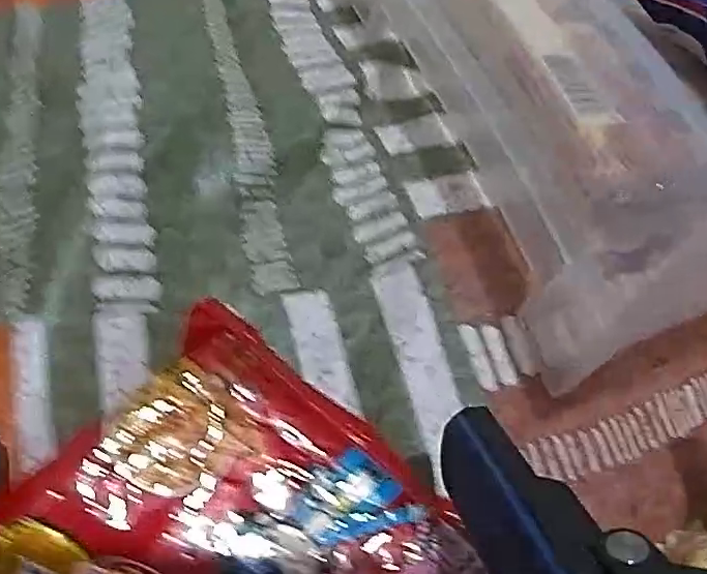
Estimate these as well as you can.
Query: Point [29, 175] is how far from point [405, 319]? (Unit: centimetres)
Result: 10.3 centimetres
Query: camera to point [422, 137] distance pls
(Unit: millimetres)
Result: 188 millimetres
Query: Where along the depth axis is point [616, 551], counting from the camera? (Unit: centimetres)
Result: 7.8 centimetres
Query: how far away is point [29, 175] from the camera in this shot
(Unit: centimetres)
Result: 14.6 centimetres
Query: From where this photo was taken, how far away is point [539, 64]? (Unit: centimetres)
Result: 17.1 centimetres
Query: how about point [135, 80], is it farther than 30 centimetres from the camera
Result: no
